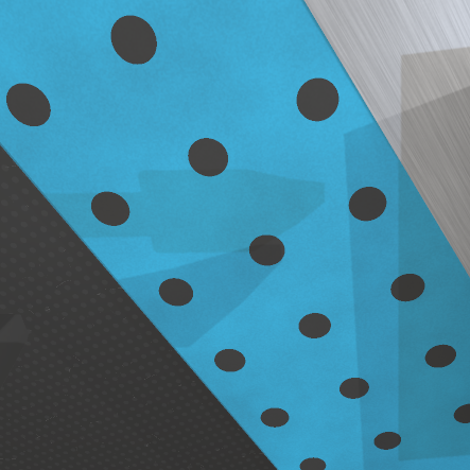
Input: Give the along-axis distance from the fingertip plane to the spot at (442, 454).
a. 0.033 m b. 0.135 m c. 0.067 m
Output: c
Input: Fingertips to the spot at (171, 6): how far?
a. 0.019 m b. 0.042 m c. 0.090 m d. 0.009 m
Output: c
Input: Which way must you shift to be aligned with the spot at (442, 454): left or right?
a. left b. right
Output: b
